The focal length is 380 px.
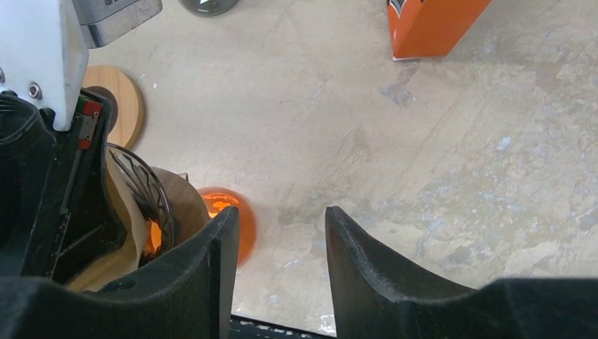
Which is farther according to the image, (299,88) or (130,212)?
(299,88)

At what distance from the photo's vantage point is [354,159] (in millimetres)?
384

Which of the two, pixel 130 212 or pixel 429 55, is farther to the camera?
pixel 429 55

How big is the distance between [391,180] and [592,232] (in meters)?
0.18

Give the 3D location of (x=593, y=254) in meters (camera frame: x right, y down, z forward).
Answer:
(0.259, 0.075, 0.338)

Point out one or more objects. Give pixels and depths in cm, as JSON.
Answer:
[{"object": "dripper", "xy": [144, 188], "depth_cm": 23.8}]

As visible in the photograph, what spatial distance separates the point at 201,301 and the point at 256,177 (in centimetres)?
31.7

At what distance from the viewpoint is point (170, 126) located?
422mm

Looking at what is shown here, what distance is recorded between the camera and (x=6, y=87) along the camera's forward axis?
0.14m

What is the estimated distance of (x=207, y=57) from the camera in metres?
0.43

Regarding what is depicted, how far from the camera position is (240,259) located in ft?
1.26

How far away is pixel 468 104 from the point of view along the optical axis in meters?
0.38

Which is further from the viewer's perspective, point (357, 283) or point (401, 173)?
point (401, 173)

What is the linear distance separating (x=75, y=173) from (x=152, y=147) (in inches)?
11.08

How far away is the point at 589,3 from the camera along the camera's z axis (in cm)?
37.3

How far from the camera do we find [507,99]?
37.0 cm

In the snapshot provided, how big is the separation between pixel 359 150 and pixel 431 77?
10.2 centimetres

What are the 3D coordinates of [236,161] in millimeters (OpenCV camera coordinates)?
(-67, -8, 403)
